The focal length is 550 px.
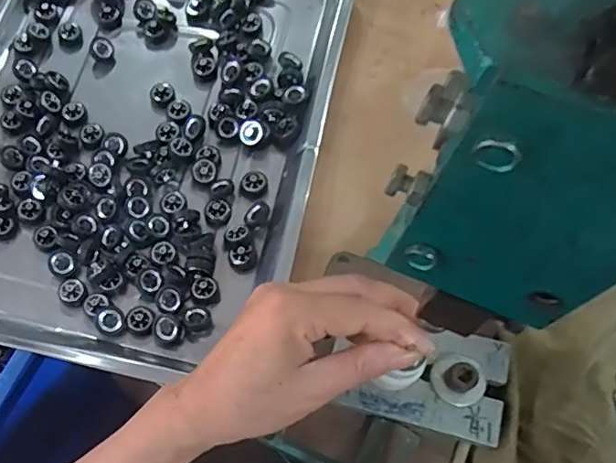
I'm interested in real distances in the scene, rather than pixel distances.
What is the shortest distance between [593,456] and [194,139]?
1.085 ft

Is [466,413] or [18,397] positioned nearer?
[466,413]

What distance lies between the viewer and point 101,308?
34.8 centimetres

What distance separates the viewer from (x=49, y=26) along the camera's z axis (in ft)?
1.521

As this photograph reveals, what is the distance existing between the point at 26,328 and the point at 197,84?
0.767ft

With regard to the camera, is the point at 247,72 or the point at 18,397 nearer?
the point at 247,72

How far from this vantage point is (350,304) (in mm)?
257

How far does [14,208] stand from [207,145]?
0.151 m

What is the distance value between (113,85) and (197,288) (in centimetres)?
19.6

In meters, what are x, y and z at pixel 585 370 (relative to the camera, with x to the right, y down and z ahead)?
(0.168, 0.089, 0.375)

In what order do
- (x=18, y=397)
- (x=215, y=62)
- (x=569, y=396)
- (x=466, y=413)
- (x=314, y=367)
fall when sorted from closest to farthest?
(x=314, y=367), (x=466, y=413), (x=569, y=396), (x=215, y=62), (x=18, y=397)

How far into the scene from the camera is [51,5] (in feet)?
1.549

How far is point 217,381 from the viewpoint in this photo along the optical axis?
0.249 metres

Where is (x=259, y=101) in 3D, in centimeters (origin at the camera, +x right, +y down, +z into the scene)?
(-4.1, -9.7, 44.2)

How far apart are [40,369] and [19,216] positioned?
26.6 cm

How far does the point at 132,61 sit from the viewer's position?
46.2cm

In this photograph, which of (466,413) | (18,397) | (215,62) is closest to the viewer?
(466,413)

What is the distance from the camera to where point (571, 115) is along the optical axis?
0.126 m

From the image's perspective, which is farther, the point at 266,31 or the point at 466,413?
the point at 266,31

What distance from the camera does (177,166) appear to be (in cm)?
41.4

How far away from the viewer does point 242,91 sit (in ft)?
1.465

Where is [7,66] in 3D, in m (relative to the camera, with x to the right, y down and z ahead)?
(-0.243, -0.134, 0.433)

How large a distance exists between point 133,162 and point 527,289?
1.017ft
